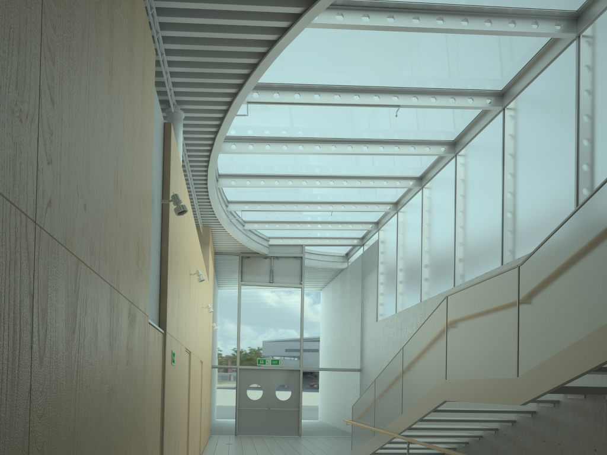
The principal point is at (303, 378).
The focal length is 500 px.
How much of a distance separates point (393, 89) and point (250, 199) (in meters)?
5.38

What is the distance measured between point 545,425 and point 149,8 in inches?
252

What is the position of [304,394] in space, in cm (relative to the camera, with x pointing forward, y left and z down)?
(1593, -5, 51)

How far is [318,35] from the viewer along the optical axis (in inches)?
245

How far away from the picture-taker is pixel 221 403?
51.1ft

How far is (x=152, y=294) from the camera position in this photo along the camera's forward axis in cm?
445

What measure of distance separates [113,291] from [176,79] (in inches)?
185

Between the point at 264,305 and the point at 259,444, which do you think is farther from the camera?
the point at 264,305

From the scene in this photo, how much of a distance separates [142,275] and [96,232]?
1.22 meters

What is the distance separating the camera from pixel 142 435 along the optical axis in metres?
3.73

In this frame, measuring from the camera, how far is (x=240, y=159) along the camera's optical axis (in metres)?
9.80

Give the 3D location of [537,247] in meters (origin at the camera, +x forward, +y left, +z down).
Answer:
(4.21, -1.95, -1.09)

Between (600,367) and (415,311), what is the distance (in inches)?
314

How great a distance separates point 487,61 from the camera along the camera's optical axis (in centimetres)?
695

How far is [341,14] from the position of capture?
18.9 ft

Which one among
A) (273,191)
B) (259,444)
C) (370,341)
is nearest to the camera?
(273,191)

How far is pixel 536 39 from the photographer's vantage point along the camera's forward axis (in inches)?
257

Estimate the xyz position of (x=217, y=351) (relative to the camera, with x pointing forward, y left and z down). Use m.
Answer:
(15.57, 2.65, -0.84)

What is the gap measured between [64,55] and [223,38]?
14.7 feet

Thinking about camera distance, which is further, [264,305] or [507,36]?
[264,305]

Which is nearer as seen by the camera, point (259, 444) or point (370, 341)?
point (259, 444)

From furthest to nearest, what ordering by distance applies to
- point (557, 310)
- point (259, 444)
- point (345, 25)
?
point (259, 444)
point (345, 25)
point (557, 310)

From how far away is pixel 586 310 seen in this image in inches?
142
